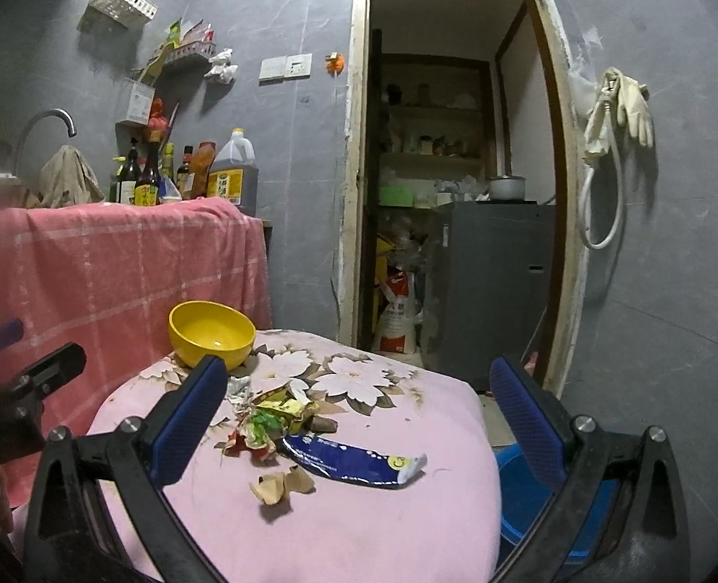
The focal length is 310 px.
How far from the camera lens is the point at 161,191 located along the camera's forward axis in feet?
2.24

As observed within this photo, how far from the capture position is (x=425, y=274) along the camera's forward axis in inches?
66.33

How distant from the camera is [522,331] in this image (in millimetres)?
1194

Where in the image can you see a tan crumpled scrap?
[281,486]

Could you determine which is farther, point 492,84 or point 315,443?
point 492,84

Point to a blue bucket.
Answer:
(535, 493)

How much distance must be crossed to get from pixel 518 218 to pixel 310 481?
1.22m

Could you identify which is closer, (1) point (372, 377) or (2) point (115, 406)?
(2) point (115, 406)

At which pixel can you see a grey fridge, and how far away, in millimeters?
[490, 284], 1171 millimeters

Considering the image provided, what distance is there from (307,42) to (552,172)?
1.16 meters

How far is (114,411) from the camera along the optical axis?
25.4 centimetres

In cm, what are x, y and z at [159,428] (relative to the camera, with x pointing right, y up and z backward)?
(-5.3, -3.8, -6.3)

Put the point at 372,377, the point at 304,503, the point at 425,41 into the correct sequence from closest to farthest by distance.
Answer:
the point at 304,503 → the point at 372,377 → the point at 425,41

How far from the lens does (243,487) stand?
22.2 cm

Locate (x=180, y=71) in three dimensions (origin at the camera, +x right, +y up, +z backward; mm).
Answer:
(-656, 794, -761)

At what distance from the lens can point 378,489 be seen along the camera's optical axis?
24.6cm

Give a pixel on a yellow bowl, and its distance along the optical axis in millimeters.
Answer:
(212,335), 477 millimeters

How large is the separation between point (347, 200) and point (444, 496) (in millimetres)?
751

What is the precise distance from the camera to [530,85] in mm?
1192

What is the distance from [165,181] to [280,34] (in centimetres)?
62.2

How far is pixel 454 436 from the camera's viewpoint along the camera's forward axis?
0.33 metres

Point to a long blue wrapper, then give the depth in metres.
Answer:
[356, 461], 0.274 metres
